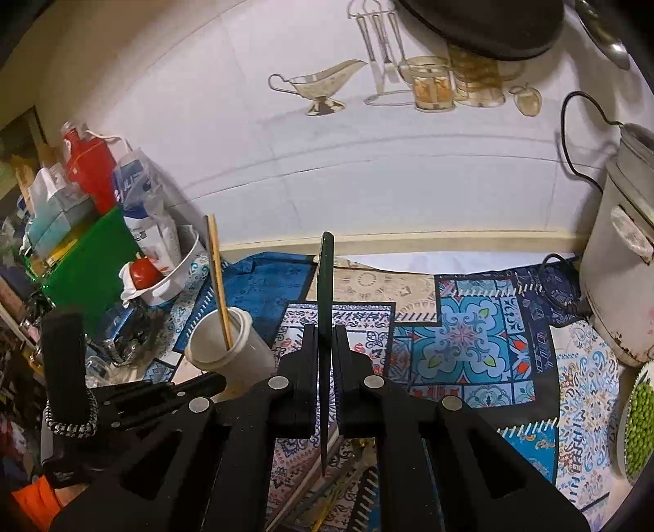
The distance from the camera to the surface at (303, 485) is 8.0 in.
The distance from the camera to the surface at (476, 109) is 8.9 in.
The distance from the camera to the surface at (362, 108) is 10.9 in.
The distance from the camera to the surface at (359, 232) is 16.8 in.
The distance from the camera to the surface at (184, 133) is 14.0 in.
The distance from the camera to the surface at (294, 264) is 19.1 in.
